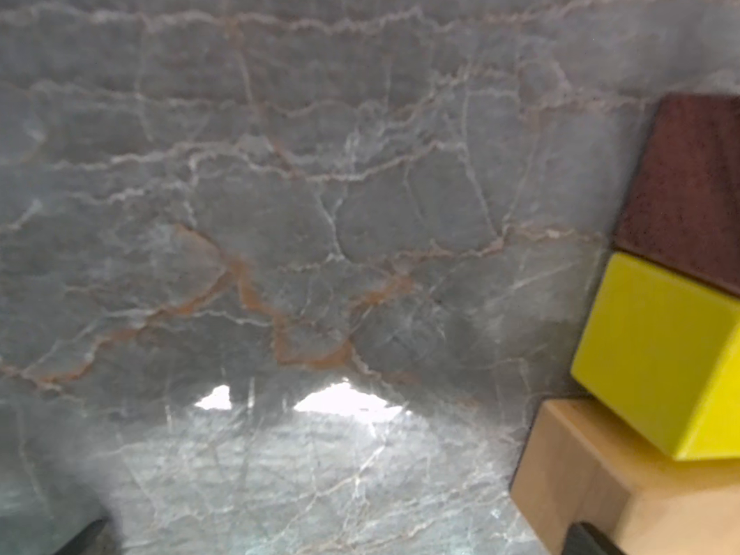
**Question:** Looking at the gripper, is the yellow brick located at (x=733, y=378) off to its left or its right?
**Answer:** right

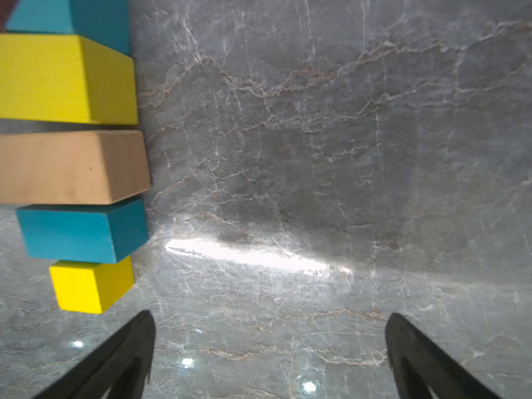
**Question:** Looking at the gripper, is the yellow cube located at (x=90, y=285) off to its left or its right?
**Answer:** left

